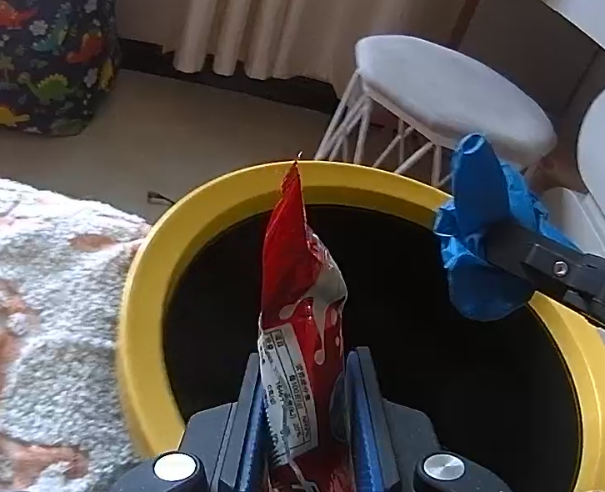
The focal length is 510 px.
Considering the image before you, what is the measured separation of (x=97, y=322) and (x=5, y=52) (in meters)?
0.93

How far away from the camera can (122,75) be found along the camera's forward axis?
1.33 metres

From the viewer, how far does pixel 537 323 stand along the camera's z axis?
307mm

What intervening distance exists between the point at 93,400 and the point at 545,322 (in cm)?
26.7

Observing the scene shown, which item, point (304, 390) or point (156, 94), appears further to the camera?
point (156, 94)

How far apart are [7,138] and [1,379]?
3.510 feet

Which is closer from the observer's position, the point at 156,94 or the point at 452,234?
the point at 452,234

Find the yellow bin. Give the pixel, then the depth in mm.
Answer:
(146, 303), 210 mm

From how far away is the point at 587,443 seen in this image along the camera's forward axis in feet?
0.77

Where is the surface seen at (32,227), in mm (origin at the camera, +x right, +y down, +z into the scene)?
(-144, -10, 248)

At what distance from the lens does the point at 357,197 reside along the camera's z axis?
0.33 meters

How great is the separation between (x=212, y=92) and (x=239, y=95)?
0.08 metres

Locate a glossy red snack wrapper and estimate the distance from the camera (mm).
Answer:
[304, 353], 104 mm

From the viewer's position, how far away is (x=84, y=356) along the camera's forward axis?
21.7 cm

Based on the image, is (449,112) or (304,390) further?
(449,112)

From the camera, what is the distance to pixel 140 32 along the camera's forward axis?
1.26 meters

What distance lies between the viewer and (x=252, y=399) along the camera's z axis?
0.10 m

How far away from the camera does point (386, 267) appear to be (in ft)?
1.15

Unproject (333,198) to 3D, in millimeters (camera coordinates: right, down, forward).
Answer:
(20, -30, 325)
